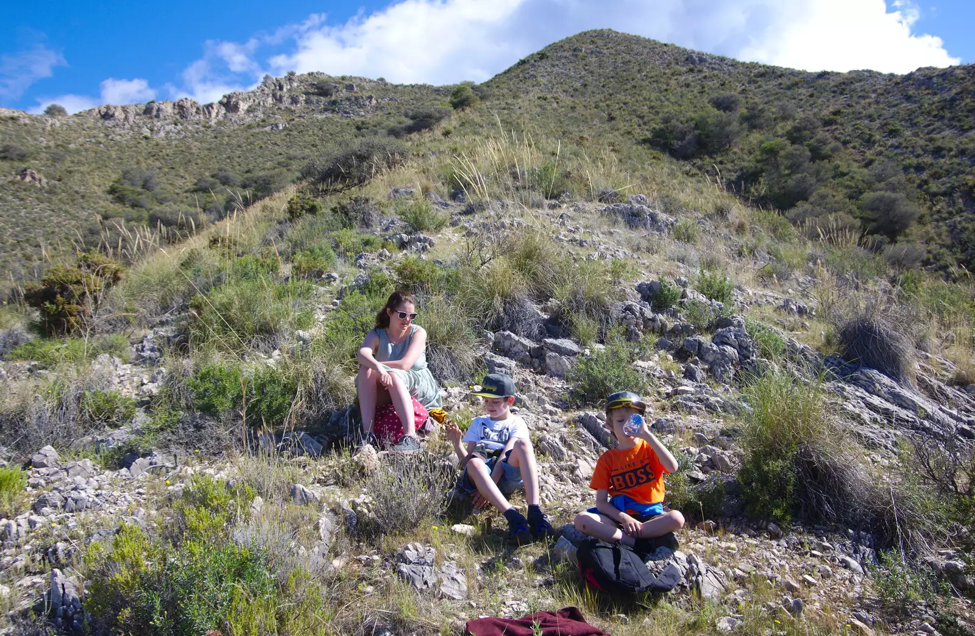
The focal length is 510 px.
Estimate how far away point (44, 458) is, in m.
3.19
